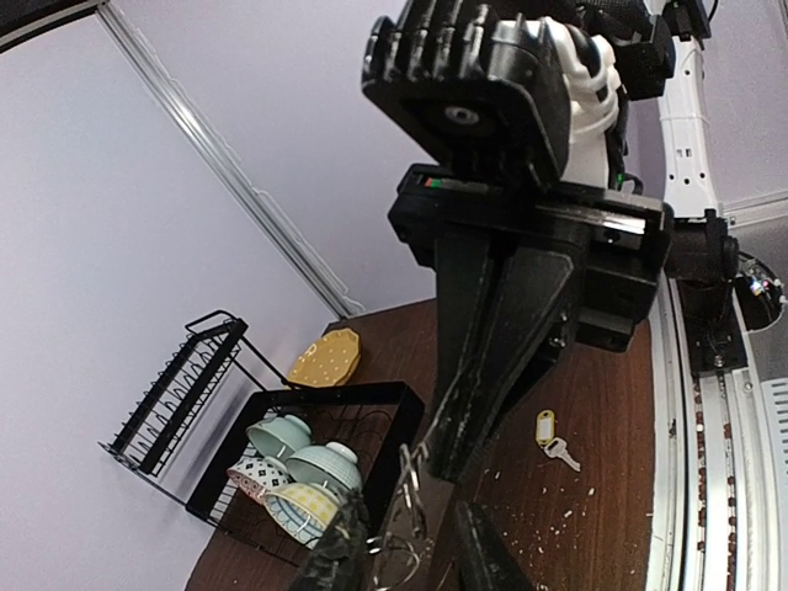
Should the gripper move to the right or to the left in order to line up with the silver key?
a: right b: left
a
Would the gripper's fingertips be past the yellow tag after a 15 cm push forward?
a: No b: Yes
a
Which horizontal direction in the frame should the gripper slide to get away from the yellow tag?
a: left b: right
a
